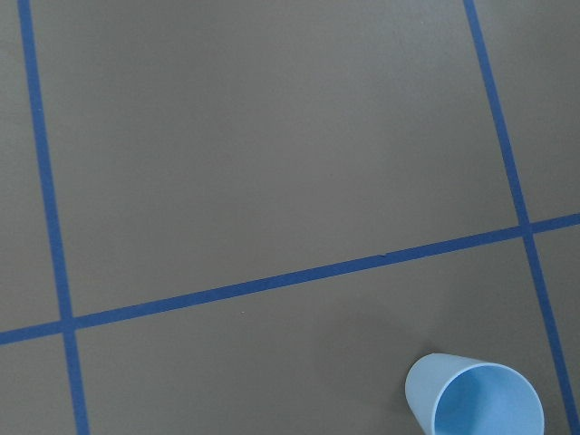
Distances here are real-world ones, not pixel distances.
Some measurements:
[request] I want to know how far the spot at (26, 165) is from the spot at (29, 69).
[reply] Around 3 in.
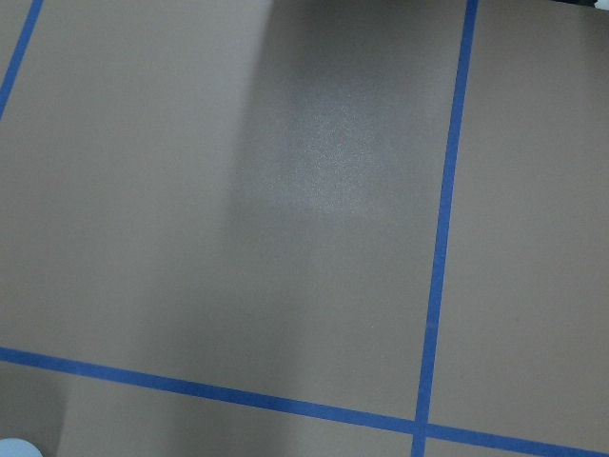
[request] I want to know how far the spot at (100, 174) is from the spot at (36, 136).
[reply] Around 3 in.
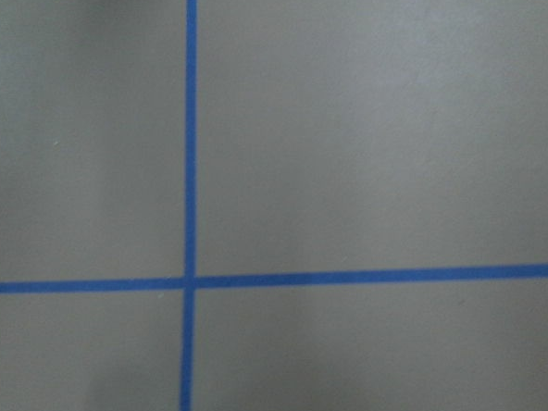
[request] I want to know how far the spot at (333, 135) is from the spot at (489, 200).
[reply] Around 5 in.
